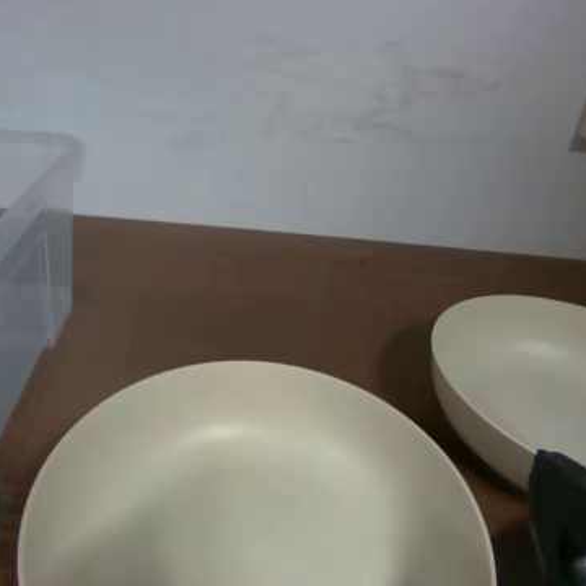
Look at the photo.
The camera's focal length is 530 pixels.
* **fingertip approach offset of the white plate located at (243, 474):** 16.6 centimetres
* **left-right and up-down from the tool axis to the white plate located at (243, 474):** left: 0.5 centimetres, down: 15.6 centimetres
